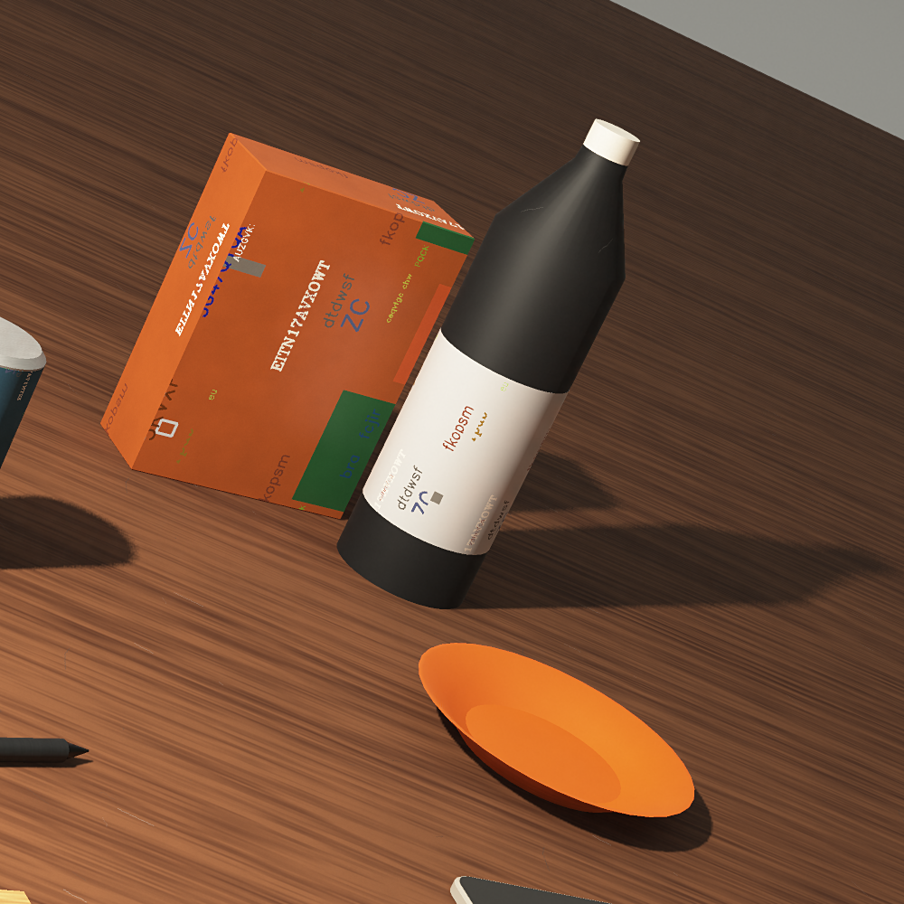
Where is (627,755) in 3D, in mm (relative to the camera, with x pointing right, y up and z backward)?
(101, -175, -1408)

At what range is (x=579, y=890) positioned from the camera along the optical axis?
1.240 metres

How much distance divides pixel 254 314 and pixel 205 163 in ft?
2.865

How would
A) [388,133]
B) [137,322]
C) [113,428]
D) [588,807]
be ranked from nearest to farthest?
[588,807]
[113,428]
[137,322]
[388,133]

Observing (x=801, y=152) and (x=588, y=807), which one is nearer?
(x=588, y=807)

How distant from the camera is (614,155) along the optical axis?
4.755ft

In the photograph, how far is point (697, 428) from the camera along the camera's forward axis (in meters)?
2.244

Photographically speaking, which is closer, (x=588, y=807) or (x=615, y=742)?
(x=588, y=807)

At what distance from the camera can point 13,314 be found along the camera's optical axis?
1.667m

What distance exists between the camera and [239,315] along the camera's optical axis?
1.479 meters

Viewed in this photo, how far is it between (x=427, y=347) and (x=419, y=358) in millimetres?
45

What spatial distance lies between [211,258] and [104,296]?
13.50 inches

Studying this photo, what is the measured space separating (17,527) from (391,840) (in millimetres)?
294

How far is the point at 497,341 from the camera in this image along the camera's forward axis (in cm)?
145.7

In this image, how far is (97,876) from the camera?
40.97 inches

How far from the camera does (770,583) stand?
1.892 metres

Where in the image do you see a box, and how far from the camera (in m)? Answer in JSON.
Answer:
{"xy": [284, 330], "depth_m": 1.498}

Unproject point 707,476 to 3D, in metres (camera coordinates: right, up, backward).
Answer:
(0.220, -0.021, -2.101)
